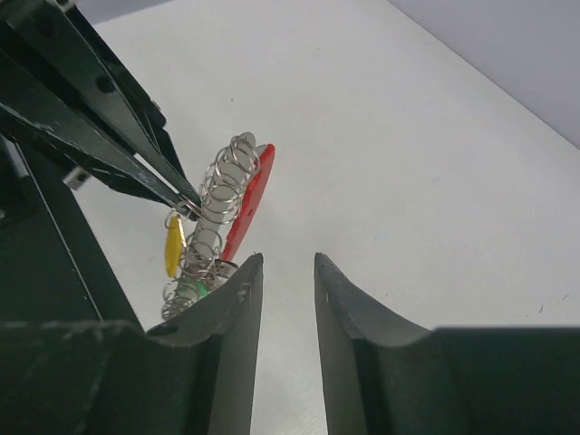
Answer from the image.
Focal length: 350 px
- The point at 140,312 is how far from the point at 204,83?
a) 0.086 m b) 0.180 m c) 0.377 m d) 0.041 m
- c
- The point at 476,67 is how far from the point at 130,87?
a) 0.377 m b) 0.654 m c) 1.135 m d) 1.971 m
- b
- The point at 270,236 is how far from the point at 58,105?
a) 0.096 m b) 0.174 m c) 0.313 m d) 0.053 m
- c
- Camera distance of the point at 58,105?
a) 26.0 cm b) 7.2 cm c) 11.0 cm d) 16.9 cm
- d
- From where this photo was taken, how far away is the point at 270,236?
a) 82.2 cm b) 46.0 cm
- b
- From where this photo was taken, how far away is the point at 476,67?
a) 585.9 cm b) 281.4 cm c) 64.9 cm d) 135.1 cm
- c
